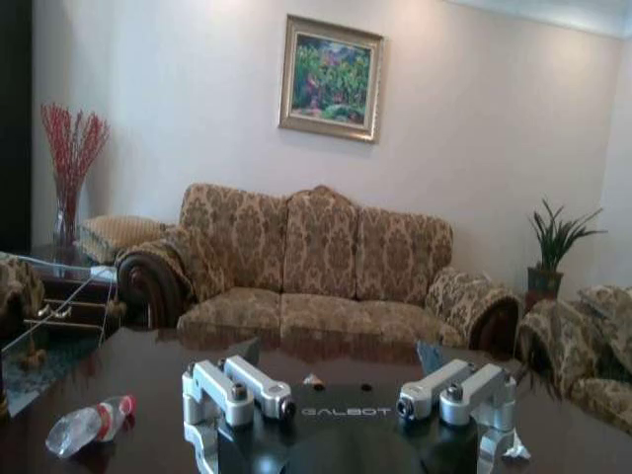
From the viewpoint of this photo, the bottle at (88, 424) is 0.647 m away.
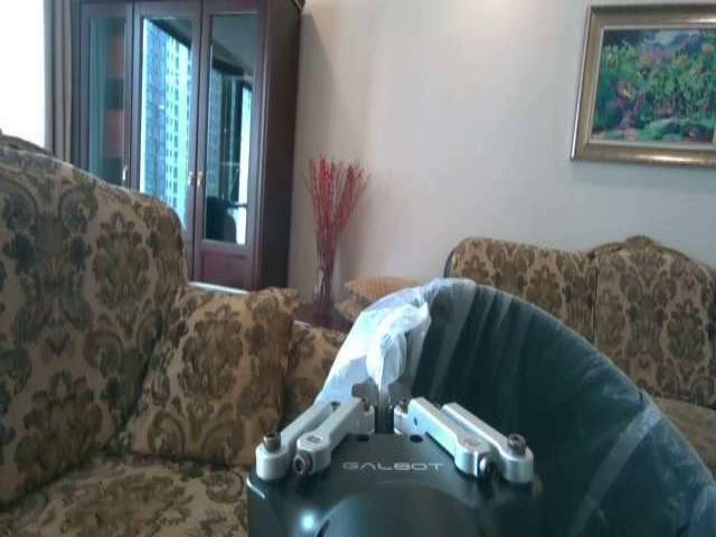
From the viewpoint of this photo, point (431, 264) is 2.417 m away.
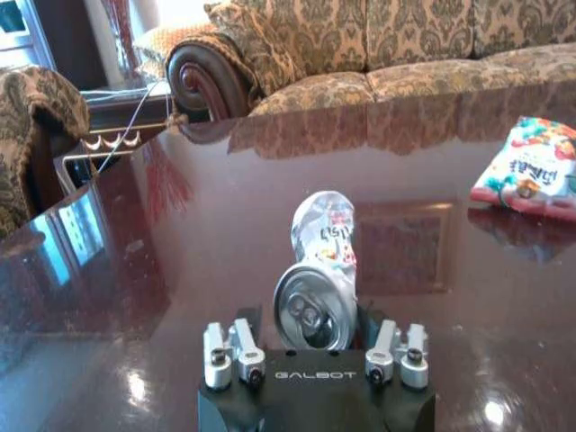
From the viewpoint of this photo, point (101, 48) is 2.172 m away.
